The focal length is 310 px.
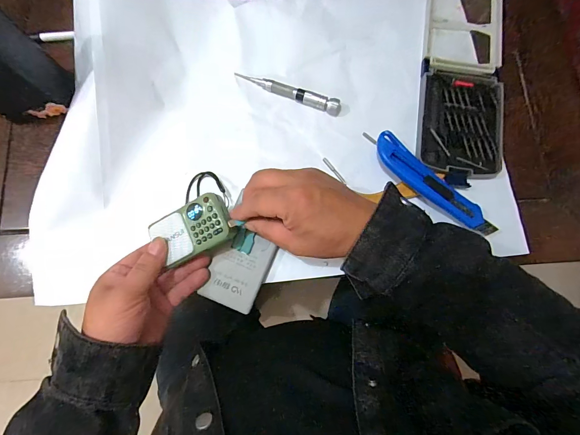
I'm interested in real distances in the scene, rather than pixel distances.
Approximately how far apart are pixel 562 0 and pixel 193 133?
3.449ft

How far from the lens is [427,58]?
419mm

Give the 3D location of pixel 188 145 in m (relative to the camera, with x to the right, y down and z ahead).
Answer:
(-0.135, -0.097, 0.408)

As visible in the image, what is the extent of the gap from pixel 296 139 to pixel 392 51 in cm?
18.8

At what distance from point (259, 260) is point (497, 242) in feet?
1.019

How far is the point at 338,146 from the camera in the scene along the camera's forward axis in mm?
405

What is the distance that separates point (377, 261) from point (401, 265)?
0.067 feet

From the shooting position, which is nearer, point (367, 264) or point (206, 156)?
point (367, 264)

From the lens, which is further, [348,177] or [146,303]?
[348,177]

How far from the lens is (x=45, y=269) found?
36.8 cm

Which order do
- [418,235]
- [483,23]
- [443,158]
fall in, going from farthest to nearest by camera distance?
[483,23], [443,158], [418,235]

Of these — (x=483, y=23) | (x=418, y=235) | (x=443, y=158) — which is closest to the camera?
(x=418, y=235)

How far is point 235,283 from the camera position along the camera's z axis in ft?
1.192

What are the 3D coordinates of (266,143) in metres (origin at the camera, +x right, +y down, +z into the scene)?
(-0.031, -0.100, 0.412)

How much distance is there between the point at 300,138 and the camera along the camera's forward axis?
40.6 centimetres

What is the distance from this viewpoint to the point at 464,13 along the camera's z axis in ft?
1.454

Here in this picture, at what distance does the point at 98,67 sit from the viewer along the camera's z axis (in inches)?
14.15

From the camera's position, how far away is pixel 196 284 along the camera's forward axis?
0.354 metres

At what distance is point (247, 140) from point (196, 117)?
0.246ft

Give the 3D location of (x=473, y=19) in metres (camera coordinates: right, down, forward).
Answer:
(0.264, -0.286, 0.442)

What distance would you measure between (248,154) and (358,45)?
21.8 centimetres

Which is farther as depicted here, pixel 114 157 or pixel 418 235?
pixel 114 157

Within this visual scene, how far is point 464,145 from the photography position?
0.393m
